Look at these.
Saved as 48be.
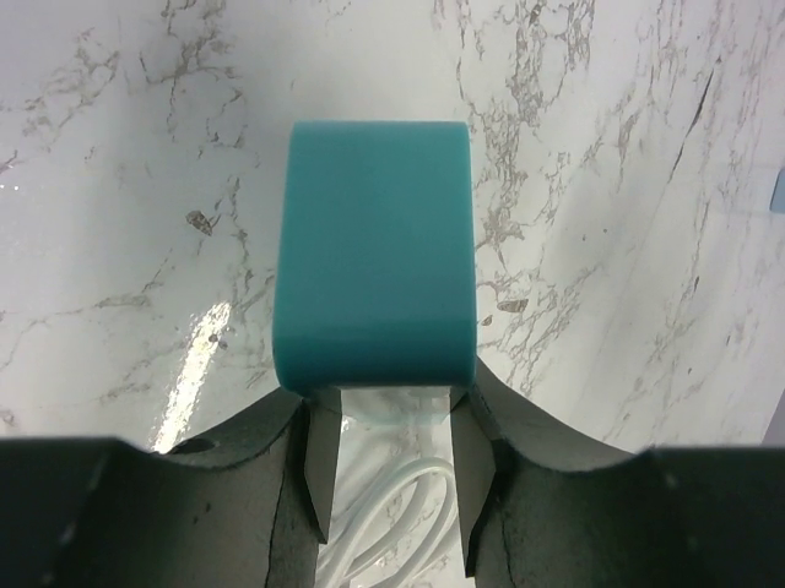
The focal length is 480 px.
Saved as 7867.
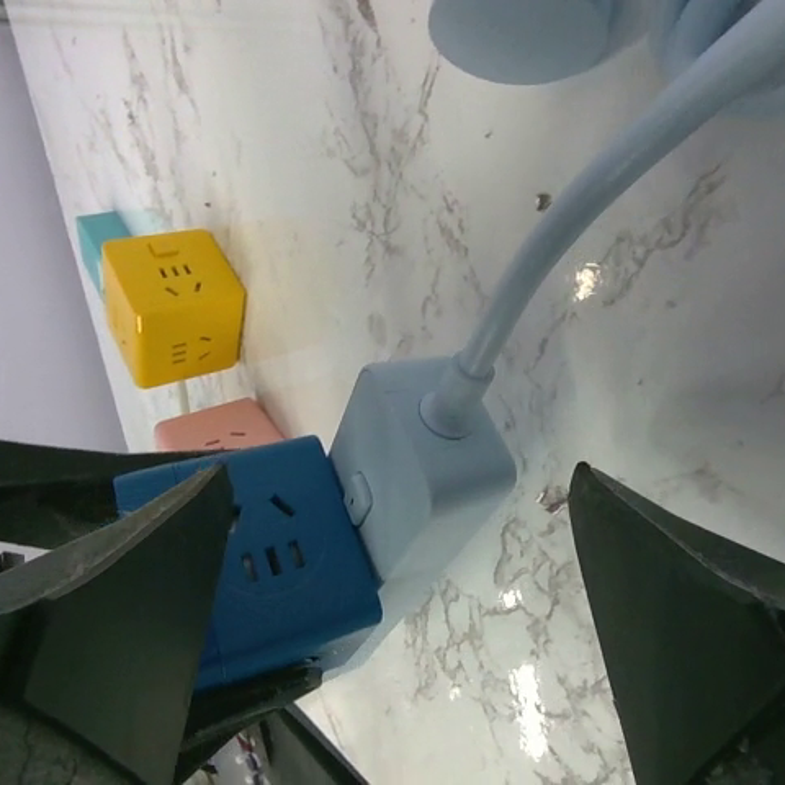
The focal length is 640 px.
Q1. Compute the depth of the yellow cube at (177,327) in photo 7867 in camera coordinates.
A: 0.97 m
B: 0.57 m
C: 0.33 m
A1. C

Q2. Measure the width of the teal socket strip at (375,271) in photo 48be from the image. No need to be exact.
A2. 0.04 m

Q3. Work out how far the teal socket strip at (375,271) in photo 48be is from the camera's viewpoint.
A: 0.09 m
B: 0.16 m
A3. A

